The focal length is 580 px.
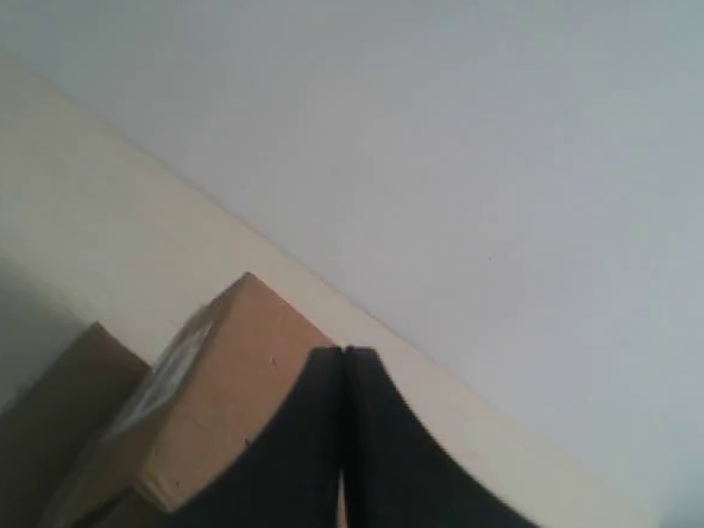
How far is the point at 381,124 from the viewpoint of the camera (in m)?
0.652

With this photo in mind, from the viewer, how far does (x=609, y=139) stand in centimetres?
68.5

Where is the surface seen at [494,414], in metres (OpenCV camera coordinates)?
(0.205, 0.217, 0.867)

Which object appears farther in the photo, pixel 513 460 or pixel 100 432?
pixel 513 460

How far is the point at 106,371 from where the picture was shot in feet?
1.237

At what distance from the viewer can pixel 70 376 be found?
1.166ft

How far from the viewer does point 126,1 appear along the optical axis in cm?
56.5

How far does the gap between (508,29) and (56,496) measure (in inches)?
22.46

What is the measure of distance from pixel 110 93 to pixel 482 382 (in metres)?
0.622

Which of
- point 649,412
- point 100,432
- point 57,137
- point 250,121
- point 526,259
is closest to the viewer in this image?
point 100,432

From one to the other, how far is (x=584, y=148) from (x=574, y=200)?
6.7cm

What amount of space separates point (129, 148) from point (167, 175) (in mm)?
48

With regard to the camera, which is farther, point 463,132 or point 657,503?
point 657,503

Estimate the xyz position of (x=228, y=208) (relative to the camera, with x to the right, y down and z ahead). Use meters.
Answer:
(-0.146, -0.065, 0.687)

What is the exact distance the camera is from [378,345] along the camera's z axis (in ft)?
2.413

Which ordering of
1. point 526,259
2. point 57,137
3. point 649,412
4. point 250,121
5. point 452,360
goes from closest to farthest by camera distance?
point 57,137, point 250,121, point 526,259, point 452,360, point 649,412

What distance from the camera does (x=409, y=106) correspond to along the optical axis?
0.644m

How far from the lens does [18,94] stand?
0.541 meters

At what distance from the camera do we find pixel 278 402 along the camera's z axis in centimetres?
30.4

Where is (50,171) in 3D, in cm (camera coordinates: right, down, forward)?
(-25.5, -7.8, 49.2)

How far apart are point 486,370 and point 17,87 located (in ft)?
2.221

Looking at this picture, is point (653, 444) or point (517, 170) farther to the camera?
point (653, 444)

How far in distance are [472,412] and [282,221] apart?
1.205ft
